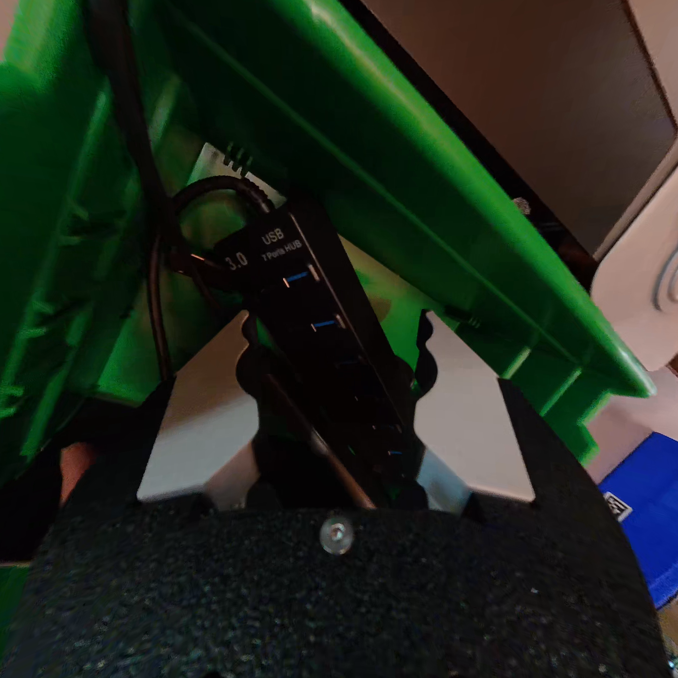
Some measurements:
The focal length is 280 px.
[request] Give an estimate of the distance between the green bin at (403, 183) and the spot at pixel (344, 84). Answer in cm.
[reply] I get 2.6 cm.
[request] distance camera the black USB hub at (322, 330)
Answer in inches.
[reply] Roughly 4.7 in from the viewpoint.
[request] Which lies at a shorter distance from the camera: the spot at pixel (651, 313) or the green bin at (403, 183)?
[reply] The green bin at (403, 183) is closest.
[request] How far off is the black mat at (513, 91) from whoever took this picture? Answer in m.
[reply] Maybe 0.154 m.
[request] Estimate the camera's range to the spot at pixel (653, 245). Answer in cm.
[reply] Its depth is about 24.0 cm.
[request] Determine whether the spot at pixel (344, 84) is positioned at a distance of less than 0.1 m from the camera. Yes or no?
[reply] yes
